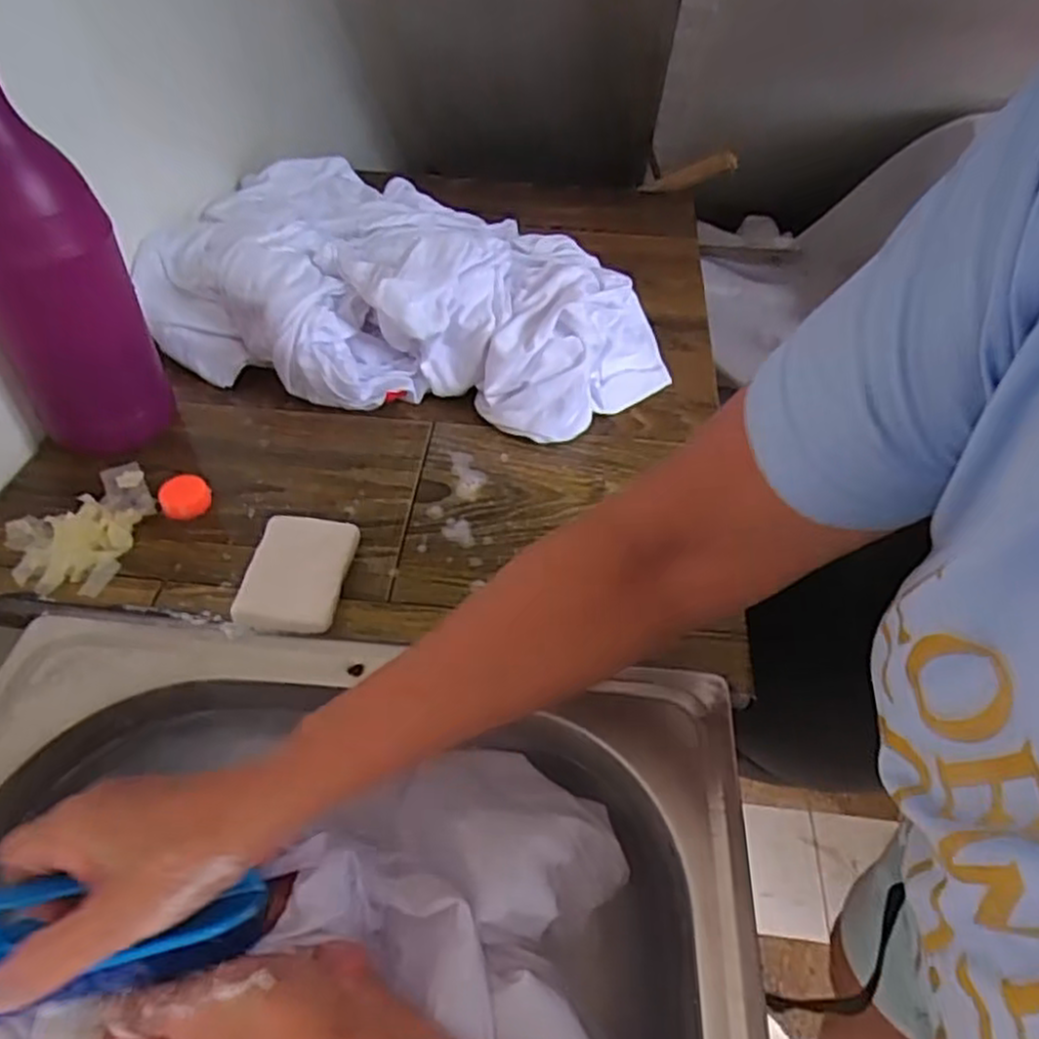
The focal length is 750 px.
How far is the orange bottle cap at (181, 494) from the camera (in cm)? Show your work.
Edges: (157, 497), (212, 497)
Physical size ≈ 3.7 cm
Size in pixels = 212 - 157 = 55 px
Distance from the camera = focal length × physical size / size in pixels = 750 × 3.7 / 55 = 50.5 cm
